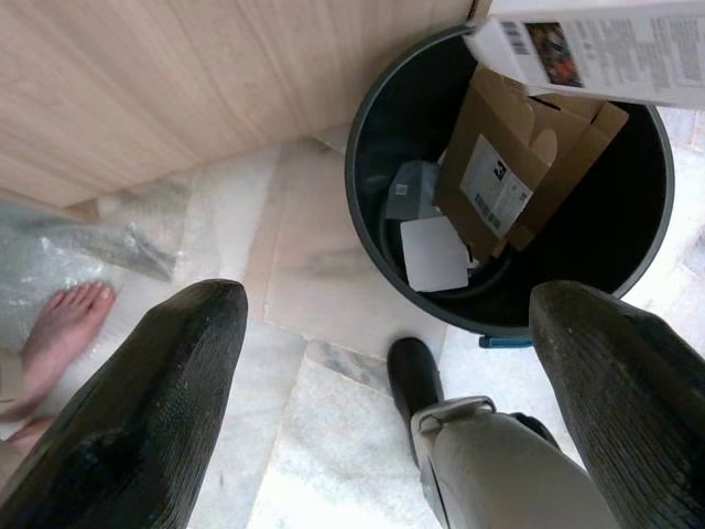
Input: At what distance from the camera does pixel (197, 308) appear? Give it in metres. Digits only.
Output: 0.077
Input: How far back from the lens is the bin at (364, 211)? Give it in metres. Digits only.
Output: 0.415
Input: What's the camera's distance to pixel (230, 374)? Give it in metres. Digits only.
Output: 0.094
